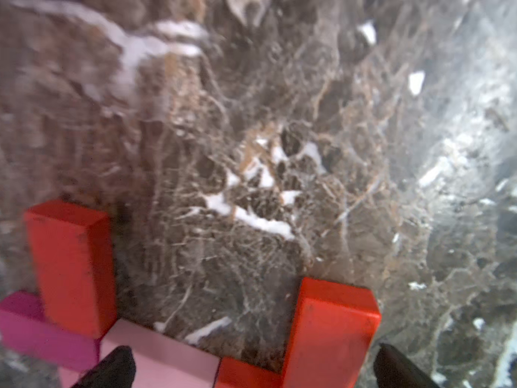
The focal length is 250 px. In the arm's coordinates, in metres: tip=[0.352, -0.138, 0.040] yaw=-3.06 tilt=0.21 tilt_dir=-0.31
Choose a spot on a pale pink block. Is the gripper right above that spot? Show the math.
Pale pink block: pixel (169, 367)
Spot straight below the gripper: (264, 307)
Gap right in the image ≈ -0.045 m
Gap up in the image ≈ -0.029 m
Image right, in the arm's axes = (cos(yaw), sin(yaw)) = (cos(-3.06), sin(-3.06)) = (-0.997, -0.082)
Image up, in the arm's axes = (-sin(yaw), cos(yaw)) = (0.082, -0.997)
Move = gap right × image right + gap up × image up = -0.045 × (-0.997, -0.082) + (-0.029) × (0.082, -0.997) = (0.042, 0.033) m
Goal = tip + move = (0.352, -0.138) + (0.042, 0.033) = (0.394, -0.105) m
Length of the move = √(0.042² + 0.033²) = 0.053 m
Lined up (within 0.02 m)? 0.053 ≥ 0.02, so no
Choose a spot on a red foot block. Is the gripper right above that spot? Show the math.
Red foot block: pixel (327, 345)
Spot straight below the gripper: (264, 307)
Gap right in the image ≈ 0.029 m
Gap up in the image ≈ -0.002 m
Image right, in the arm's axes = (cos(yaw), sin(yaw)) = (cos(-3.06), sin(-3.06)) = (-0.997, -0.082)
Image up, in the arm's axes = (-sin(yaw), cos(yaw)) = (0.082, -0.997)
Move = gap right × image right + gap up × image up = 0.029 × (-0.997, -0.082) + (-0.002) × (0.082, -0.997) = (-0.029, 0.000) m
Goal = tip + move = (0.352, -0.138) + (-0.029, 0.000) = (0.323, -0.138) m
Length of the move = √((-0.029)² + 0.000²) = 0.029 m
Lined up (within 0.02 m)? 0.029 ≥ 0.02, so no
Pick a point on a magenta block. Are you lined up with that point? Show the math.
Magenta block: pixel (37, 332)
Spot straight below the gripper: (264, 307)
Gap right in the image ≈ -0.120 m
Gap up in the image ≈ -0.022 m
Image right, in the arm's axes = (cos(yaw), sin(yaw)) = (cos(-3.06), sin(-3.06)) = (-0.997, -0.082)
Image up, in the arm's axes = (-sin(yaw), cos(yaw)) = (0.082, -0.997)
Move = gap right × image right + gap up × image up = -0.120 × (-0.997, -0.082) + (-0.022) × (0.082, -0.997) = (0.118, 0.032) m
Goal = tip + move = (0.352, -0.138) + (0.118, 0.032) = (0.470, -0.106) m
Length of the move = √(0.118² + 0.032²) = 0.122 m
Lined up (within 0.02 m)? 0.122 ≥ 0.02, so no
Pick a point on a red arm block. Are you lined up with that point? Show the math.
Red arm block: pixel (72, 267)
Spot straight below the gripper: (264, 307)
Gap right in the image ≈ -0.084 m
Gap up in the image ≈ 0.021 m
Image right, in the arm's axes = (cos(yaw), sin(yaw)) = (cos(-3.06), sin(-3.06)) = (-0.997, -0.082)
Image up, in the arm's axes = (-sin(yaw), cos(yaw)) = (0.082, -0.997)
Move = gap right × image right + gap up × image up = -0.084 × (-0.997, -0.082) + 0.021 × (0.082, -0.997) = (0.085, -0.014) m
Goal = tip + move = (0.352, -0.138) + (0.085, -0.014) = (0.437, -0.152) m
Length of the move = √(0.085² + (-0.014)²) = 0.086 m
Lined up (within 0.02 m)? 0.086 ≥ 0.02, so no
